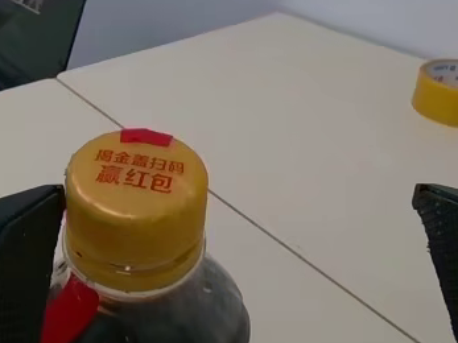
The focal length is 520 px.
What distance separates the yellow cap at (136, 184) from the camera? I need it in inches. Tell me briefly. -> Roughly 3.7 inches.
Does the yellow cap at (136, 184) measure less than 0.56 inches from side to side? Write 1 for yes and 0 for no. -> 0
